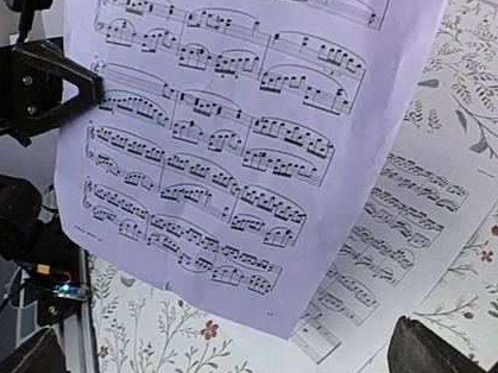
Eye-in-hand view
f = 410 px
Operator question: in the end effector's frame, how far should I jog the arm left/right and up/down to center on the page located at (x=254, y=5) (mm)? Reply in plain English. Move the gripper 14 millimeters to the right and 69 millimeters up.
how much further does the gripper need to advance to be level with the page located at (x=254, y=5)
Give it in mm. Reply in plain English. Around 135 millimeters to go.
